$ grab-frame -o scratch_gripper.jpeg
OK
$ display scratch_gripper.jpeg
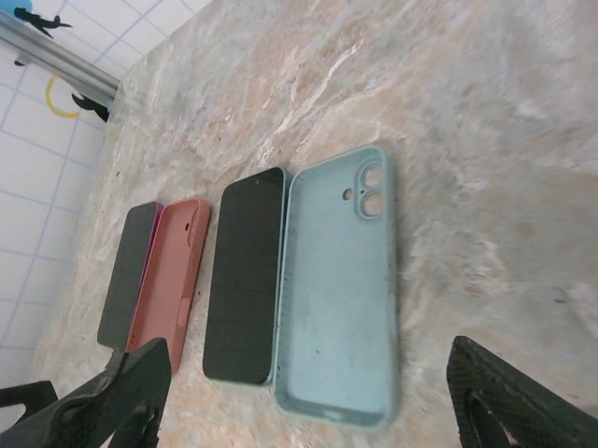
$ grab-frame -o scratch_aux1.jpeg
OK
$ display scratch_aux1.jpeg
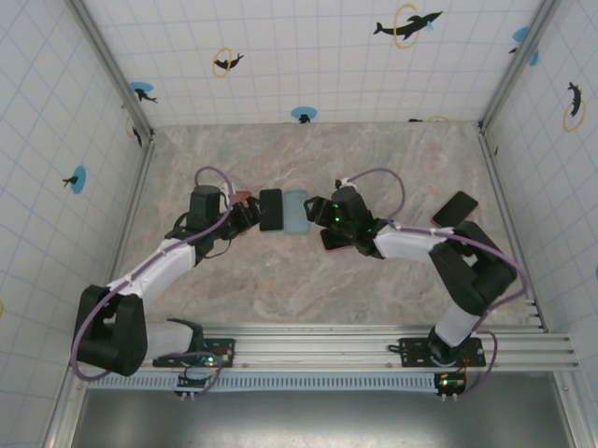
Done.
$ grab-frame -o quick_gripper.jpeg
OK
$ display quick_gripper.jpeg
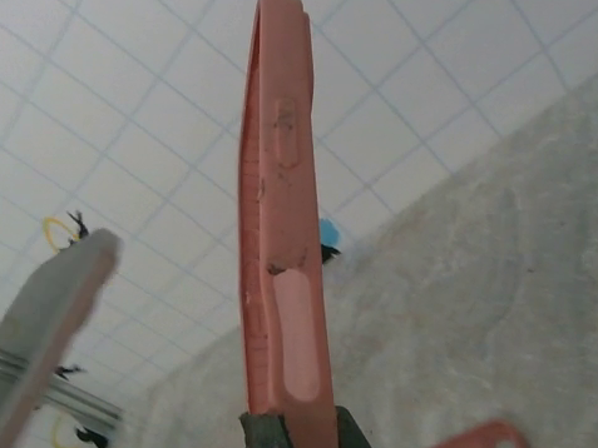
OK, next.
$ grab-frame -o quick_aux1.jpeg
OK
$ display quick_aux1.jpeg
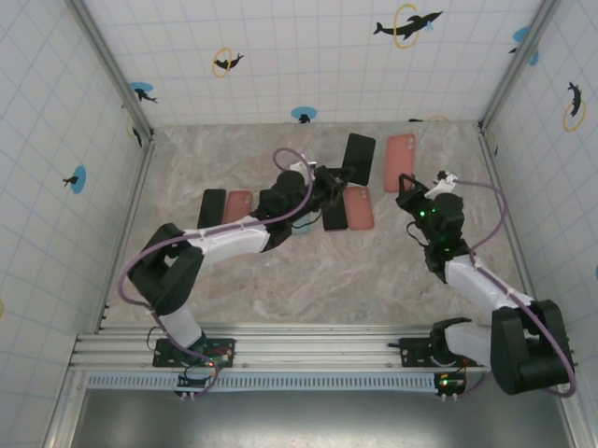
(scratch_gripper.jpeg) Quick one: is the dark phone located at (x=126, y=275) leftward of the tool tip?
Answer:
Yes
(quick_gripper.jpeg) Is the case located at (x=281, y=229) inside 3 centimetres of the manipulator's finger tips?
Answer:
No
